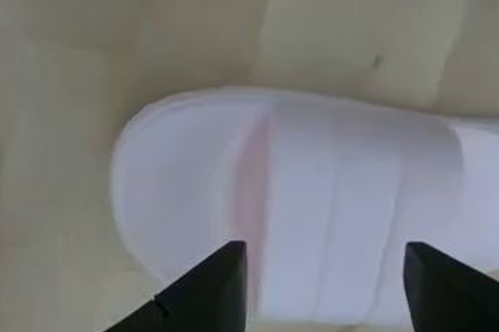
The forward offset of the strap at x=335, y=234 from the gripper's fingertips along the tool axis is 5.1 centimeters.
